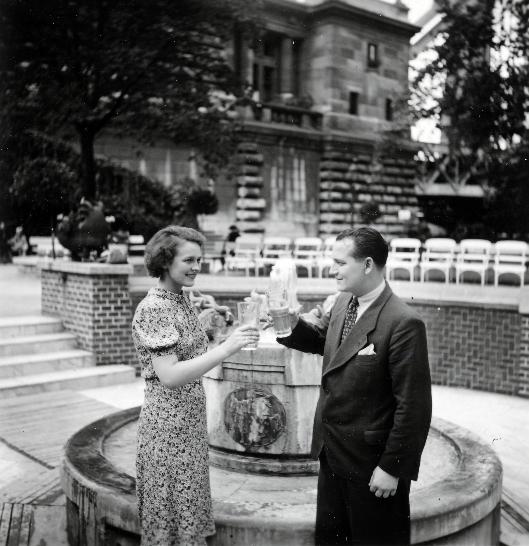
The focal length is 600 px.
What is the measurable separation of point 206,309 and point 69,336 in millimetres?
4324

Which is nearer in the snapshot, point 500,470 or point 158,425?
point 158,425

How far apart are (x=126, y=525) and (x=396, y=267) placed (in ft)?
38.4

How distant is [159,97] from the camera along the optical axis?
548 inches

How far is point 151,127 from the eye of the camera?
50.6 feet

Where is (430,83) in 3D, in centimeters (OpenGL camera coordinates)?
(346, 396, -1258)

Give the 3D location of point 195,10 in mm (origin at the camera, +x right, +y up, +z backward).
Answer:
(-1438, 5485, -12594)

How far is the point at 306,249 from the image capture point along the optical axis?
19.0 metres

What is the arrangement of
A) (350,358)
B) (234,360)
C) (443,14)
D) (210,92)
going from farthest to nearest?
(210,92), (443,14), (234,360), (350,358)

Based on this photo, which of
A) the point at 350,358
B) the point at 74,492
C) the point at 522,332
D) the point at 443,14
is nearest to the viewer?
the point at 350,358

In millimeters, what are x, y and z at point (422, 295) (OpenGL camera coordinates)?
(2125, -305, -8102)

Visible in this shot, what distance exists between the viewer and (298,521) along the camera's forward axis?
2.92 m

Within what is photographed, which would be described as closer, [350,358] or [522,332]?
[350,358]

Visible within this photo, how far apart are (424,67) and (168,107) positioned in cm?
595

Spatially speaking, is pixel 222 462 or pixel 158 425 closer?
pixel 158 425

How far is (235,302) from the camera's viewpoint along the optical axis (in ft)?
29.8

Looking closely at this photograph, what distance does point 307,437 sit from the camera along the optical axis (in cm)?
392

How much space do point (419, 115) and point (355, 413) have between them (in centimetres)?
1317

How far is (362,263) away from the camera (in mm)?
2410

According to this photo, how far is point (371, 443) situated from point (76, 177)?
15207 mm

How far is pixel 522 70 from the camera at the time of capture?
1068 centimetres

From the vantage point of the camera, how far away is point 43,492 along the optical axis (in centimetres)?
430

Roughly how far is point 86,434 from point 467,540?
99.7 inches
